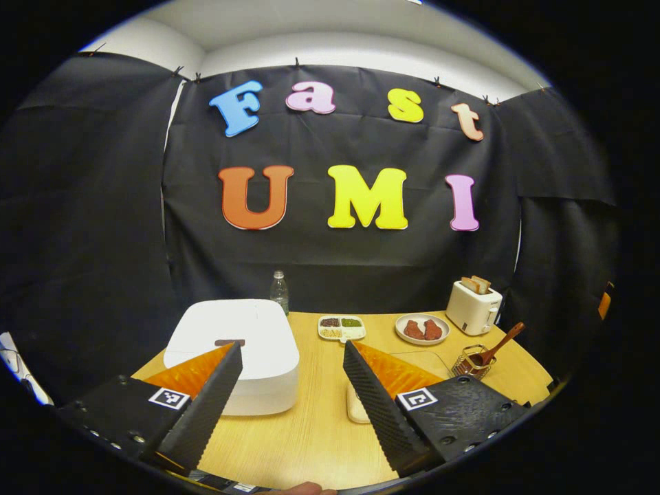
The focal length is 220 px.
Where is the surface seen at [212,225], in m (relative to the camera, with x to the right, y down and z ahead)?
(-0.469, -0.105, 0.791)

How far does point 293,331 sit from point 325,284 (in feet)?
0.951

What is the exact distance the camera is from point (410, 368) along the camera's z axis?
9.9cm

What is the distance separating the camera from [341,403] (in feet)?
1.089

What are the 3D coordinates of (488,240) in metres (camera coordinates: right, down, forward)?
(0.764, -0.039, 0.852)

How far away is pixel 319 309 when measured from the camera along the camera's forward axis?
0.888 metres

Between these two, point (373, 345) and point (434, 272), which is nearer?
point (373, 345)

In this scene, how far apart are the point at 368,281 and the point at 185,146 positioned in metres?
1.051

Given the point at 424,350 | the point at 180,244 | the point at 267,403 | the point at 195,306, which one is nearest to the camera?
the point at 267,403

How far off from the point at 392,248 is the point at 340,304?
33.9 cm

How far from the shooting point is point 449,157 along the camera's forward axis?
2.688 feet

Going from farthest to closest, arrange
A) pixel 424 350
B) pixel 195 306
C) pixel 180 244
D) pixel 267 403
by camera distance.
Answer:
1. pixel 180 244
2. pixel 424 350
3. pixel 195 306
4. pixel 267 403

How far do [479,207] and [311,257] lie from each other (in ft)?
2.666

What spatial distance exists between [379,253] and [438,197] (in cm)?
38.1

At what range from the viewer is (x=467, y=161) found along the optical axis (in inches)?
31.66

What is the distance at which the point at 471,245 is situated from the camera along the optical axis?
87.0 centimetres

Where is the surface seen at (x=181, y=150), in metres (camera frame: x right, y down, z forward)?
(-0.644, -0.500, 0.723)

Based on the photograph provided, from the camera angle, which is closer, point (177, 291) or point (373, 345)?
point (373, 345)

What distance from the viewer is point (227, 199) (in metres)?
0.803

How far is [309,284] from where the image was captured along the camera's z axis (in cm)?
87.2

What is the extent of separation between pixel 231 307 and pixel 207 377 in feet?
1.351

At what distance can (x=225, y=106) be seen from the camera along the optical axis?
737 mm

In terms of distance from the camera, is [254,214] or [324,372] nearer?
[324,372]
